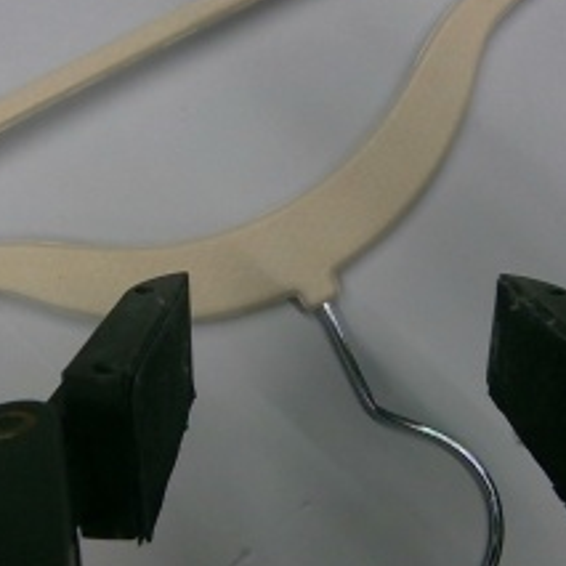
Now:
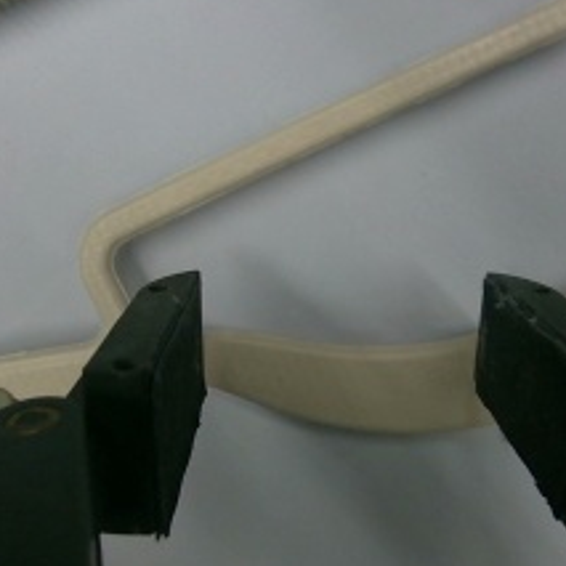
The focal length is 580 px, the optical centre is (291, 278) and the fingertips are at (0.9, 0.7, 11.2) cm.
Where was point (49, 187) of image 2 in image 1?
out of view
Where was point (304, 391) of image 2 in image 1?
[80, 292]
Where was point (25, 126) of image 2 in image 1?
out of view
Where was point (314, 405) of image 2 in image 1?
[90, 304]
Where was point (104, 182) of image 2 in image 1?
out of view
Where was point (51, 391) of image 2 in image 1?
out of view
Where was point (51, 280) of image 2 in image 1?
out of view
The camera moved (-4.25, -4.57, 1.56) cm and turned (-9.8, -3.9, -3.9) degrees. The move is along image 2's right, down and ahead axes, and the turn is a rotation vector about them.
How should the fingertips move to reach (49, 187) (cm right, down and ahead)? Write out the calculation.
Match in image 1: out of view, so can't triangulate
Depth ≈ 12.0 cm
Right of the camera = (x − centre x) × depth ÷ focal length = (49 − 291) × 12.0 ÷ 580 = -5.0 cm
Down from the camera = (y − centre y) × depth ÷ focal length = (187 − 278) × 12.0 ÷ 580 = -1.9 cm
From the fingertips = (right, down, depth) − fingertips = (-5.0, -1.9, 12.0) − (0.9, 0.7, 11.2) = (-5.9, -2.6, 0.8) cm
Is that point where the fingertips would close? no
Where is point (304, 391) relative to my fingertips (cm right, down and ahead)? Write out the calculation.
Match in image 1: (80, 292)
Lens distortion: small
Without the rotation = (80, 292) rotated by (9.8, 3.9, 3.9) degrees = (124, 180)
Disparity in y = 180 − 391 = -211 px
Pixels from centre = 180 − 278 = -98 px
Depth = (focal length × move down − pixels from centre × move ahead) ÷ disparity = (580 × (-4.57) − (-98) × 1.56) ÷ (-211) = (-2650.6 − (-152.88)) ÷ (-211) = -2497.72 ÷ (-211) = 11.8 cm
Right of the camera = (x − centre x) × depth ÷ focal length = (304 − 291) × 11.8 ÷ 580 = 0.3 cm
Down from the camera = (y − centre y) × depth ÷ focal length = (391 − 278) × 11.8 ÷ 580 = 2.3 cm
From the fingertips = (right, down, depth) − fingertips = (0.3, 2.3, 11.8) − (0.9, 0.7, 11.2) = (-0.6, 1.6, 0.6) cm
Is that point where the fingertips would close? maybe
